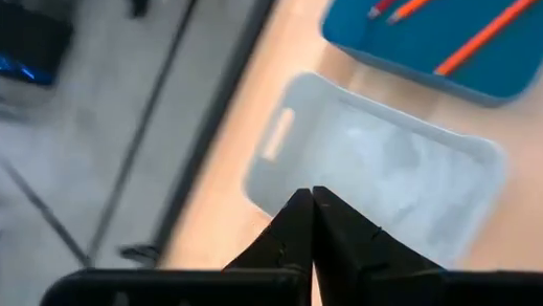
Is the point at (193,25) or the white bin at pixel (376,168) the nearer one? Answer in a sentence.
The white bin at pixel (376,168) is the nearer one.
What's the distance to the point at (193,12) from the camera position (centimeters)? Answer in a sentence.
Its depth is about 179 centimetres.
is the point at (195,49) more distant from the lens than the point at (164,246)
Yes.
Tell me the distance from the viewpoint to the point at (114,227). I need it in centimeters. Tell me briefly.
188 centimetres from the camera.
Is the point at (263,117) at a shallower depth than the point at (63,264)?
Yes.
